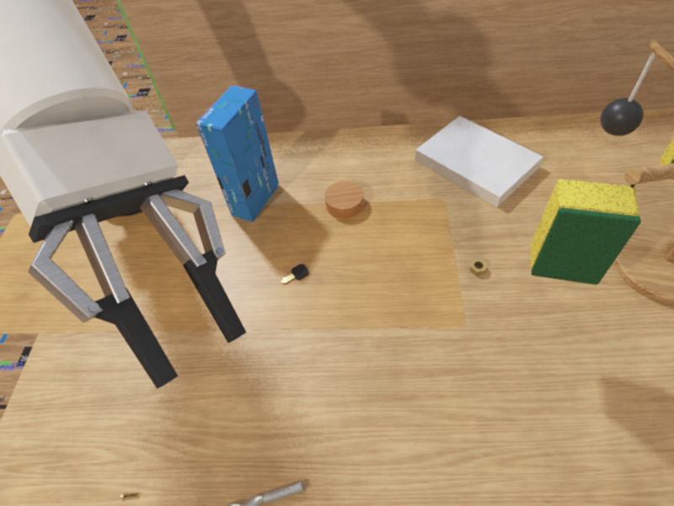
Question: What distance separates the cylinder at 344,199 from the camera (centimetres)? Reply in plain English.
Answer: The depth of the cylinder at 344,199 is 67.7 centimeters.

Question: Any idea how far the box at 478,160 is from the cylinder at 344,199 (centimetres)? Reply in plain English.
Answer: The distance separating the box at 478,160 and the cylinder at 344,199 is roughly 22.0 centimeters.

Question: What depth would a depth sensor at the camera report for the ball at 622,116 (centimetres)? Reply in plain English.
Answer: The estimated depth of the ball at 622,116 from the camera is 50.9 centimeters.

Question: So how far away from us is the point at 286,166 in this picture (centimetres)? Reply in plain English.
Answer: From where the picture was taken, the point at 286,166 is about 76.3 centimeters away.

